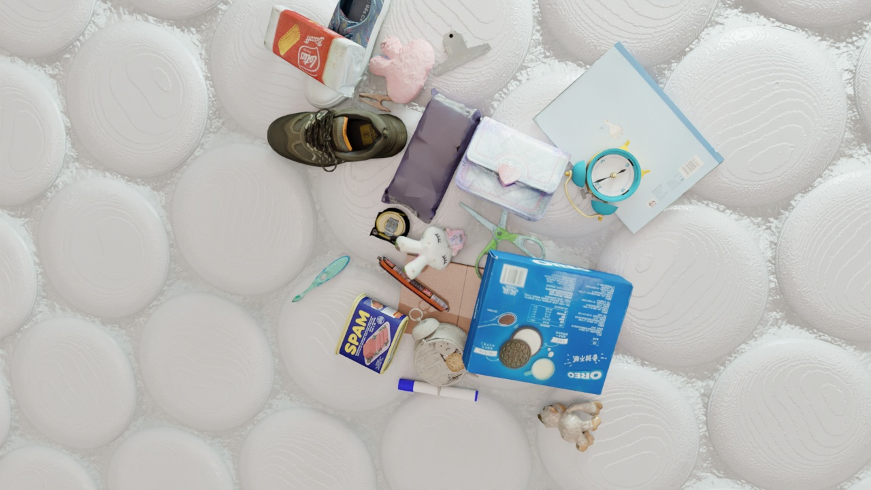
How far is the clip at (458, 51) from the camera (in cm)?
100.7
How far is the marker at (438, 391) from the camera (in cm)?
110.8
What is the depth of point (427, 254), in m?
1.032
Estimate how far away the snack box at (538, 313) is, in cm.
101.4
